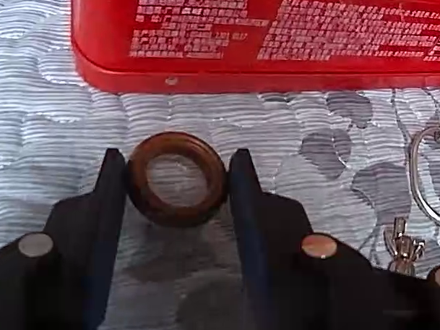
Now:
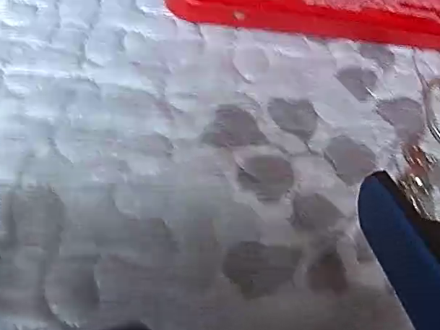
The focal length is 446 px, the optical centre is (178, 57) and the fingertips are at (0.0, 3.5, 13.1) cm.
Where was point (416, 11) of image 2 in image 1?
[399, 51]
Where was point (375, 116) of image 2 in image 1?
[350, 197]
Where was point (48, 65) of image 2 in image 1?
out of view
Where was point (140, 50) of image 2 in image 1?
[43, 142]
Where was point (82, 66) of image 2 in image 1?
out of view
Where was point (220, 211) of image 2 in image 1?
out of view
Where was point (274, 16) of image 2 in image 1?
[218, 77]
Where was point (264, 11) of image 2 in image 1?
[205, 73]
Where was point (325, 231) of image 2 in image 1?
out of view
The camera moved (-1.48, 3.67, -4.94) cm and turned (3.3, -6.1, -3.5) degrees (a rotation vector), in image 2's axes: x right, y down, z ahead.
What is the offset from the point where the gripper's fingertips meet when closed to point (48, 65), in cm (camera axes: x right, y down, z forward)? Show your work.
Match in image 1: out of view, so can't triangulate
Depth by eye ≈ 17.6 cm
Right of the camera ≈ -5.3 cm
Down from the camera ≈ 0.3 cm
From the fingertips = (right, down, depth) − fingertips = (-5.3, 0.3, 17.6) − (0.0, 3.5, 13.1) = (-5.3, -3.2, 4.5) cm
Between the fingers? no
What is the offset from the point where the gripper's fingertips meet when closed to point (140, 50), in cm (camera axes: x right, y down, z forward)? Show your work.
Match in image 1: (43, 142)
Lens distortion: small
Without the rotation = (43, 142) rotated by (-3.3, 6.1, 3.5) degrees = (87, 159)
Disparity in y = 159 − 50 = 109 px
Pixels from centre = 159 − 57 = 102 px
Depth = (focal length × move down − pixels from centre × move ahead) ÷ disparity = (446 × 3.67 − 102 × (-4.94)) ÷ 109 = (1636.82 − (-503.88)) ÷ 109 = 2140.7 ÷ 109 = 19.6 cm
Right of the camera = (x − centre x) × depth ÷ focal length = (140 − 178) × 19.6 ÷ 446 = -1.7 cm
Down from the camera = (y − centre y) × depth ÷ focal length = (50 − 57) × 19.6 ÷ 446 = -0.3 cm
From the fingertips = (right, down, depth) − fingertips = (-1.7, -0.3, 19.6) − (0.0, 3.5, 13.1) = (-1.7, -3.8, 6.5) cm
Between the fingers? no
